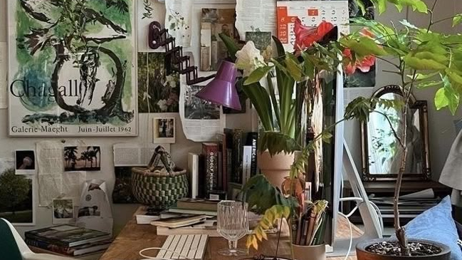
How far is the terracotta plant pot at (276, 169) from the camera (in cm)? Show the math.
Edge pixels: (280, 152), (280, 188)
Actual size ≈ 12.2 cm
Apparent size = 188 − 152 = 36 px
Focal length ≈ 640 px
Depth = focal length × actual size / apparent size = 640 × 12.2 / 36 = 216.9 cm
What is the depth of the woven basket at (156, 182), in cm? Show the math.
Edge pixels: (134, 167), (170, 207)
Actual size ≈ 20.8 cm
Apparent size = √((170 − 134)² + (207 − 167)²) = 54 px
Depth = focal length × actual size / apparent size = 640 × 20.8 / 54 = 246.5 cm
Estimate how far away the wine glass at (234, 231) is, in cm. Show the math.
Edge pixels: (232, 200), (232, 255)
Actual size ≈ 15.4 cm
Apparent size = 255 − 200 = 55 px
Depth = focal length × actual size / apparent size = 640 × 15.4 / 55 = 179.2 cm
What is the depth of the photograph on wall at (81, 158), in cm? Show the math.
Edge pixels: (63, 158), (100, 158)
Actual size ≈ 15.9 cm
Apparent size = 100 − 63 = 37 px
Depth = focal length × actual size / apparent size = 640 × 15.9 / 37 = 275.0 cm
